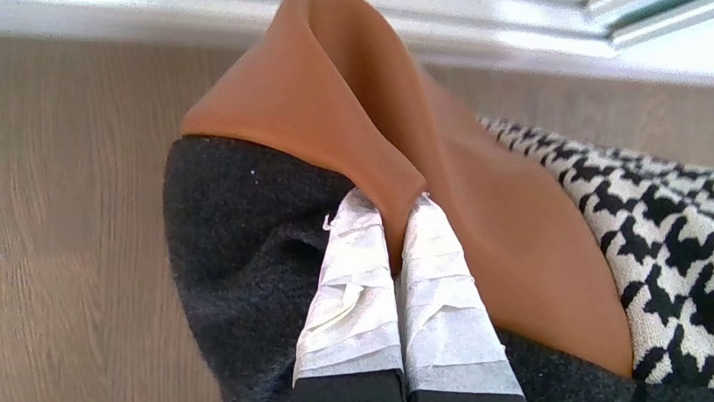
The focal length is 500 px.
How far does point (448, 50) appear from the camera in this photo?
57.8cm

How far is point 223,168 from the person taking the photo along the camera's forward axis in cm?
13.9

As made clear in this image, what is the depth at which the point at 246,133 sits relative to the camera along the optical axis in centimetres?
13.6

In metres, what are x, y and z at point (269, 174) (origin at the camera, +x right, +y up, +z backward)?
(-0.024, 0.007, -0.136)

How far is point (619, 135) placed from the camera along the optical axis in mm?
709

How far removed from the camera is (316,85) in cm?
13.6

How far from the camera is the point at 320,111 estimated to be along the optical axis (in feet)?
0.44

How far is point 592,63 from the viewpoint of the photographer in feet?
2.09

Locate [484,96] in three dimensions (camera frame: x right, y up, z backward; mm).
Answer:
(158, 129, -628)

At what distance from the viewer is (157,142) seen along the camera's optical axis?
1.636 feet

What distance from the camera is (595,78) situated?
0.68 meters
